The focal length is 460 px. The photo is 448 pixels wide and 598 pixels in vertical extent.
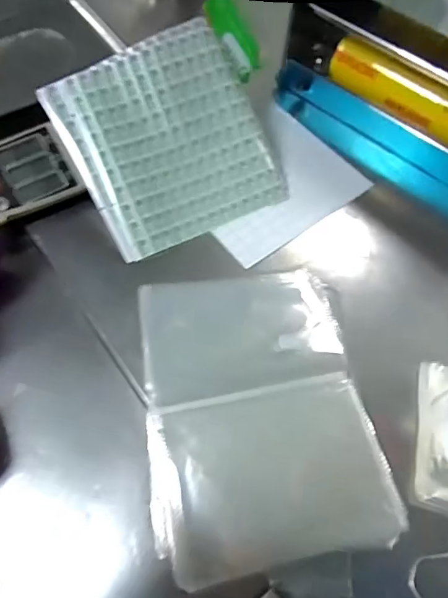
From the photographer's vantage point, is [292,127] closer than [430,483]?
No

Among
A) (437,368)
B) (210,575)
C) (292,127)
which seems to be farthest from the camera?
(292,127)

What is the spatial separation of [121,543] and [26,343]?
0.29 m

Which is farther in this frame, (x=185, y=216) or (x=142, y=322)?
(x=185, y=216)

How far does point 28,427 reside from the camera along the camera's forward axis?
0.58 metres

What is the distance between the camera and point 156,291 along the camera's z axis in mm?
666

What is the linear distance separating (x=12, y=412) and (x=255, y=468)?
1.043 feet

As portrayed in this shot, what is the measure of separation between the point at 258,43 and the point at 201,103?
17.4 centimetres

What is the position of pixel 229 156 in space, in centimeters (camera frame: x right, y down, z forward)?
(1.0, -23.0, 74.0)

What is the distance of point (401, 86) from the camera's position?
2.626 ft

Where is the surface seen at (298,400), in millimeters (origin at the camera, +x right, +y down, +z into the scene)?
(90, 123, 551)

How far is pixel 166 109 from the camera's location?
715 mm

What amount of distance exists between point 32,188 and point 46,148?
0.07 m

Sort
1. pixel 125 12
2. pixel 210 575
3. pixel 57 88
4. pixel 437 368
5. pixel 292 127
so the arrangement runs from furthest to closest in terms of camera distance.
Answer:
pixel 125 12
pixel 292 127
pixel 57 88
pixel 437 368
pixel 210 575

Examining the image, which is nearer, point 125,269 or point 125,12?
point 125,269

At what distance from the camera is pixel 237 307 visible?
63.9 centimetres

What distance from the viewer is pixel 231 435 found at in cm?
55.0

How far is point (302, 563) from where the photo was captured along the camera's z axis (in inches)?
19.64

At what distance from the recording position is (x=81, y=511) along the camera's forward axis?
550 millimetres

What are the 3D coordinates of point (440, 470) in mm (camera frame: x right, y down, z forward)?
(260, 205, 549)

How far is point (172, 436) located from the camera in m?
0.56

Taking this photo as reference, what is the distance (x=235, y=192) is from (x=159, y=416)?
0.38 metres

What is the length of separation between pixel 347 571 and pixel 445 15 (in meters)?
1.20
